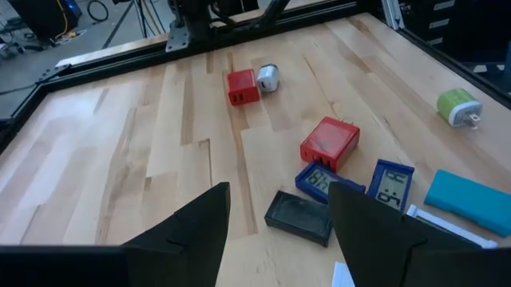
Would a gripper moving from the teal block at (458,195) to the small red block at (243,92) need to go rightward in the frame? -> no
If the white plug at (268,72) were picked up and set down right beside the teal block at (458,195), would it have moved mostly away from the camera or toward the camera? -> toward the camera
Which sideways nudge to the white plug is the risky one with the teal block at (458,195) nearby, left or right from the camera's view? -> right
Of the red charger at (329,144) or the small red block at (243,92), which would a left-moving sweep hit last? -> the small red block
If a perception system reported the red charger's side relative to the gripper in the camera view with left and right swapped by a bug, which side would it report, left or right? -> left
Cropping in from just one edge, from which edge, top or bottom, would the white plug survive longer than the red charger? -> bottom
